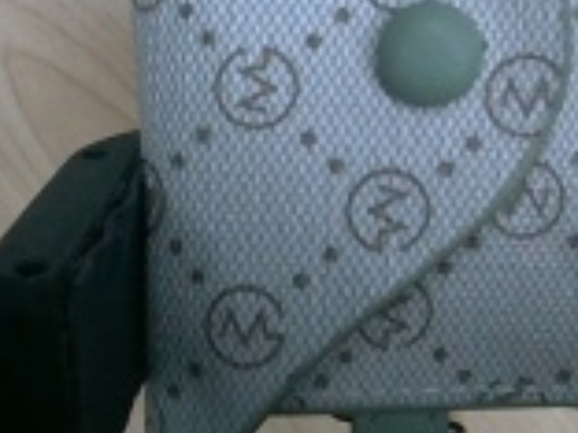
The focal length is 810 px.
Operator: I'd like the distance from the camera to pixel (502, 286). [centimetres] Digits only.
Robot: 8.5
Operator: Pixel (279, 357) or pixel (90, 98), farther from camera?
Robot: pixel (90, 98)
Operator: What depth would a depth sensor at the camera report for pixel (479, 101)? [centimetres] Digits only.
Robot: 8.1
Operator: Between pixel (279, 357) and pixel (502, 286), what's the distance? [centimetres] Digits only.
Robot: 2.5
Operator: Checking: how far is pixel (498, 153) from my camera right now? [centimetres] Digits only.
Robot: 8.2
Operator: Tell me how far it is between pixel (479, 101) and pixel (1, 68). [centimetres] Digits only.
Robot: 15.4
